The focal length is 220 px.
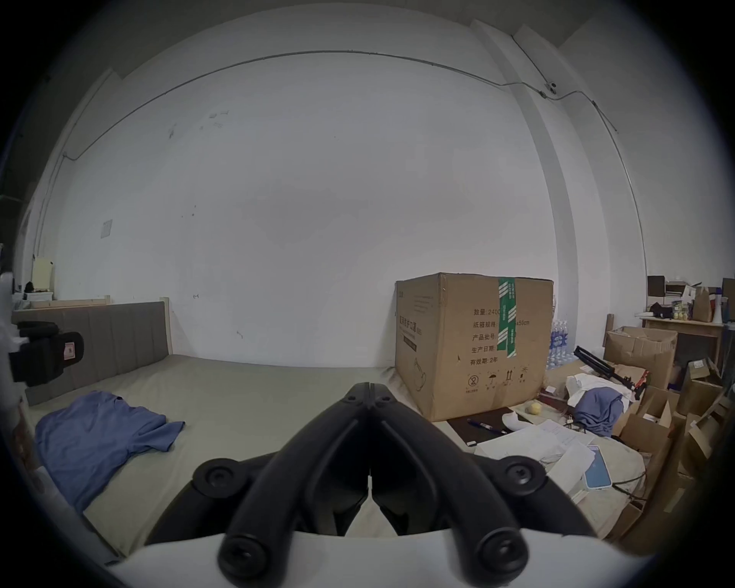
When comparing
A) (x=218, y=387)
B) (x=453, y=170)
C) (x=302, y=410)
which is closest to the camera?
(x=302, y=410)

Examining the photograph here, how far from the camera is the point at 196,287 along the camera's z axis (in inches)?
43.71

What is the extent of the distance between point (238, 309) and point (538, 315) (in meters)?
1.490

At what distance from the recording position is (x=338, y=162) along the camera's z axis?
3.924ft

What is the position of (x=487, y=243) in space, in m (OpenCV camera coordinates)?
(0.813, -0.345, 1.306)

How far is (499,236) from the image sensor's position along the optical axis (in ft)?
4.327

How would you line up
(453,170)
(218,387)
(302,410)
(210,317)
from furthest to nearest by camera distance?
(453,170), (210,317), (218,387), (302,410)

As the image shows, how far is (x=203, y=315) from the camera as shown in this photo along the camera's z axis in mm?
1118

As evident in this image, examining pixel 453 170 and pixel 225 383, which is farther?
pixel 453 170

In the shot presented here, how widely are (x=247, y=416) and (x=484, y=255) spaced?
5.033ft

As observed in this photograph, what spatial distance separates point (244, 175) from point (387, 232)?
1010mm

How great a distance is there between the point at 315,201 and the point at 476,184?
3.628 ft

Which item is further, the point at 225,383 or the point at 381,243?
the point at 381,243

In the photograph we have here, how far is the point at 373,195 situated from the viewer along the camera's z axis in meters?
1.220

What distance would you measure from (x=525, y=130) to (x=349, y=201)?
2.020m

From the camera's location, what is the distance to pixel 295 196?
3.850 ft

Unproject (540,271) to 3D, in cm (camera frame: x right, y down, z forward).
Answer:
(138.7, -18.2, 138.0)

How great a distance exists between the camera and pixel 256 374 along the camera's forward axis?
984 mm

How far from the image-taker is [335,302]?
1206 mm

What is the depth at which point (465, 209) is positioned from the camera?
50.55 inches

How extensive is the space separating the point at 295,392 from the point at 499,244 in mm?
1524

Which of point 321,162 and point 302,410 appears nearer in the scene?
point 302,410

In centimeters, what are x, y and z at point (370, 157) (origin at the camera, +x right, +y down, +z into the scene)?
(2.2, -86.9, 121.6)
